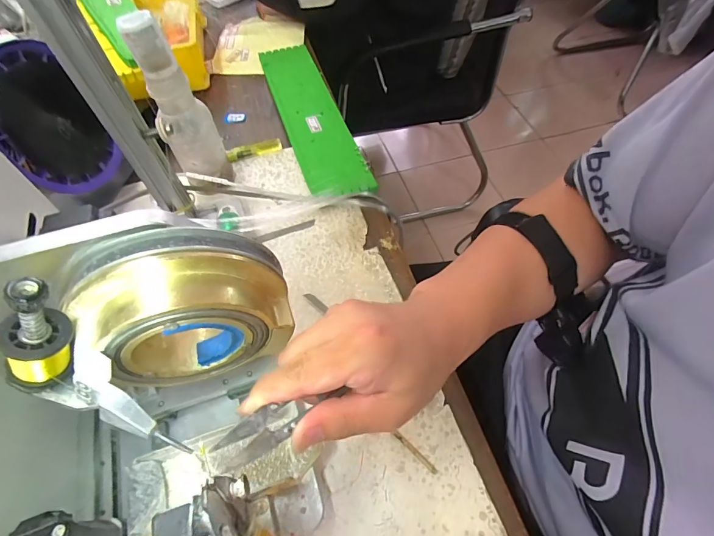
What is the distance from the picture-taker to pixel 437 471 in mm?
313

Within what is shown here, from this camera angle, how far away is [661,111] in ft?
0.901

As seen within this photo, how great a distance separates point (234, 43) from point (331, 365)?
25.41 inches

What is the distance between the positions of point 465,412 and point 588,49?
6.813 feet

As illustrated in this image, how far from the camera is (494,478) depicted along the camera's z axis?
31.4cm

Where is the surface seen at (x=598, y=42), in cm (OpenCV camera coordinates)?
(110.7, -103.4, 175.5)

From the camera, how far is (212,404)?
33.2 cm

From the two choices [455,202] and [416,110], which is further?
[455,202]

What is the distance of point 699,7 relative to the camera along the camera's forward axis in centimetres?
113.2

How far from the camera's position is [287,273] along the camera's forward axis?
424mm

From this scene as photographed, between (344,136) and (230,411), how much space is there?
0.374m

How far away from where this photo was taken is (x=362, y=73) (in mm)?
821

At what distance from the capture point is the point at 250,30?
657 mm

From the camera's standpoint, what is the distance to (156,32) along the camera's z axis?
0.338 metres

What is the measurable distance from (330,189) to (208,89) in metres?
0.304

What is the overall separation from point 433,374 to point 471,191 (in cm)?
125.9

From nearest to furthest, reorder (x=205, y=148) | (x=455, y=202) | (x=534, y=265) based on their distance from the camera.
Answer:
1. (x=534, y=265)
2. (x=205, y=148)
3. (x=455, y=202)

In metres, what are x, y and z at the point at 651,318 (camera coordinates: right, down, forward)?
(0.200, 0.034, 0.261)

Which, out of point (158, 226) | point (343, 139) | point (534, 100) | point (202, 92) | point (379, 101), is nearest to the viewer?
point (158, 226)

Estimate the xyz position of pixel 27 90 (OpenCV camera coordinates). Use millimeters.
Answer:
(-317, -171, 368)

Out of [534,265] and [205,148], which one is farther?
[205,148]

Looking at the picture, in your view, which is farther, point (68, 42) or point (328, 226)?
point (328, 226)

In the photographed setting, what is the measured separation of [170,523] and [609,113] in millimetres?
1839
